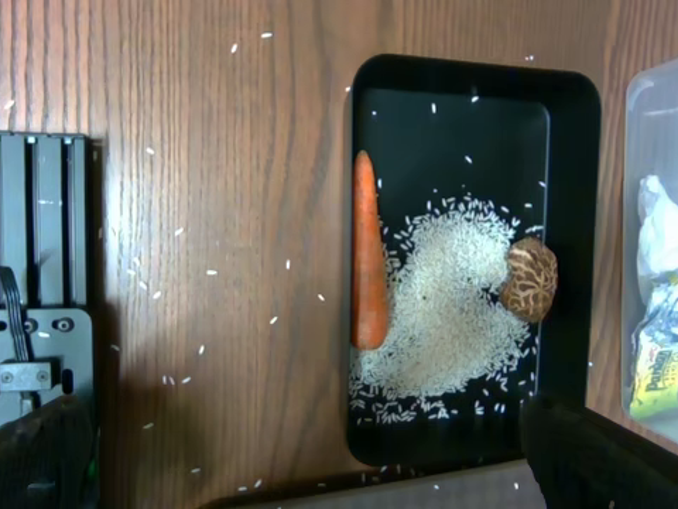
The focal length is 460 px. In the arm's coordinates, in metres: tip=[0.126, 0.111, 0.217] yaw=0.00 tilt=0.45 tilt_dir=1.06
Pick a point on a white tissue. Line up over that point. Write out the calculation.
White tissue: pixel (673, 249)
Where the gripper would land: (229, 281)
Offset right in the picture ≈ 0.347 m
Offset up in the picture ≈ 0.024 m
Picture right, in the arm's axes = (cos(yaw), sin(yaw)) = (cos(0.00), sin(0.00)) = (1.000, 0.000)
Picture up, in the arm's axes = (-sin(yaw), cos(yaw)) = (0.000, 1.000)
Move = offset right × picture right + offset up × picture up = 0.347 × (1.000, 0.000) + 0.024 × (0.000, 1.000) = (0.347, 0.024) m
Target = tip + move = (0.126, 0.111) + (0.347, 0.024) = (0.473, 0.135) m
Distance to move = √(0.347² + 0.024²) = 0.348 m
Lined up before moving (within 0.02 m)? 0.348 ≥ 0.02, so no
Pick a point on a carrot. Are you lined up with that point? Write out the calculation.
Carrot: pixel (370, 303)
Where the gripper would land: (229, 281)
Offset right in the picture ≈ 0.092 m
Offset up in the picture ≈ -0.012 m
Picture right, in the arm's axes = (cos(yaw), sin(yaw)) = (cos(0.00), sin(0.00)) = (1.000, 0.000)
Picture up, in the arm's axes = (-sin(yaw), cos(yaw)) = (0.000, 1.000)
Move = offset right × picture right + offset up × picture up = 0.092 × (1.000, 0.000) + (-0.012) × (0.000, 1.000) = (0.092, -0.012) m
Target = tip + move = (0.126, 0.111) + (0.092, -0.012) = (0.218, 0.099) m
Distance to move = √(0.092² + (-0.012)²) = 0.093 m
Lined up (within 0.02 m)? 0.093 ≥ 0.02, so no
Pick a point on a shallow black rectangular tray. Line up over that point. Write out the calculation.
Shallow black rectangular tray: pixel (524, 129)
Where the gripper would land: (229, 281)
Offset right in the picture ≈ 0.223 m
Offset up in the picture ≈ 0.115 m
Picture right, in the arm's axes = (cos(yaw), sin(yaw)) = (cos(0.00), sin(0.00)) = (1.000, 0.000)
Picture up, in the arm's axes = (-sin(yaw), cos(yaw)) = (0.000, 1.000)
Move = offset right × picture right + offset up × picture up = 0.223 × (1.000, 0.000) + 0.115 × (0.000, 1.000) = (0.223, 0.115) m
Target = tip + move = (0.126, 0.111) + (0.223, 0.115) = (0.349, 0.226) m
Distance to move = √(0.223² + 0.115²) = 0.251 m
Lined up before moving (within 0.02 m)? 0.251 ≥ 0.02, so no
